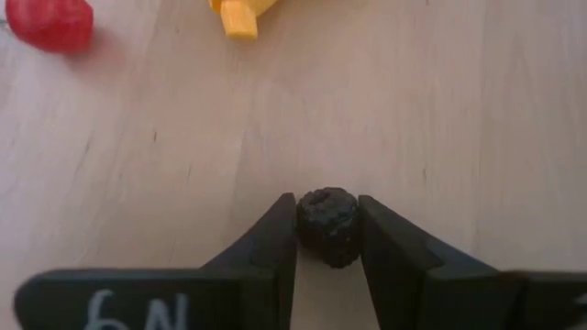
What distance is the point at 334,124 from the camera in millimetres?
122

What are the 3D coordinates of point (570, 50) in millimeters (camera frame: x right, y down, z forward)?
(129, -52, 137)

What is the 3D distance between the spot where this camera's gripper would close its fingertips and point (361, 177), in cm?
2.4

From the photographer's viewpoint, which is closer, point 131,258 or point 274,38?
point 131,258

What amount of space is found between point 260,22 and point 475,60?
0.097 metres

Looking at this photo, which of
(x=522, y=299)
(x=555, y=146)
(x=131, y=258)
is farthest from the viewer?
(x=555, y=146)

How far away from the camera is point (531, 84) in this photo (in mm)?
132

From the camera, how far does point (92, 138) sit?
115 millimetres

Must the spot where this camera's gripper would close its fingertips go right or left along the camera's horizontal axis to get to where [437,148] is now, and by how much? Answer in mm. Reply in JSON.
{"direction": "right", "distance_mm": 50}

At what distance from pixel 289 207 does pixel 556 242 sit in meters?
0.113

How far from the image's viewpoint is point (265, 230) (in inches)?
2.90

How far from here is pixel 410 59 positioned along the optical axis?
0.130 m

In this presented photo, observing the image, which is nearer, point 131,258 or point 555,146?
point 131,258

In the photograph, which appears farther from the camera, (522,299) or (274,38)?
(274,38)

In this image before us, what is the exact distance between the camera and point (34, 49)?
0.120 metres

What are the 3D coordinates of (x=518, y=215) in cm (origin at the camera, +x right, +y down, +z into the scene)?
(9.2, 2.1, 12.0)

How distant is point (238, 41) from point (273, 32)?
0.051 ft

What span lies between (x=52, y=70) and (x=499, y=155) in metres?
0.187

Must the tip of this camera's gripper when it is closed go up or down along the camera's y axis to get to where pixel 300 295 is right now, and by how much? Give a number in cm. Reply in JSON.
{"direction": "down", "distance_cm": 3.0}

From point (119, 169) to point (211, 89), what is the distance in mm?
47

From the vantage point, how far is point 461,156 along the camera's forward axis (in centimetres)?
12.4

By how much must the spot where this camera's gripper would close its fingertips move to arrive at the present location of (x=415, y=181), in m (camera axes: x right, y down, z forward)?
(0.039, -0.012, 0.011)

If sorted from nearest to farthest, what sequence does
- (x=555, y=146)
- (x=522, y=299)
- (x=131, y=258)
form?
(x=522, y=299) < (x=131, y=258) < (x=555, y=146)

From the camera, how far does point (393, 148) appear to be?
0.122m

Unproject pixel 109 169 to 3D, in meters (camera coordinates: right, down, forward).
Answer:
(-0.070, 0.002, 0.113)

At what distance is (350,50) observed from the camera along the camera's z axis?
12.9cm

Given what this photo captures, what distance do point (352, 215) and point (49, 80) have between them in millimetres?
128
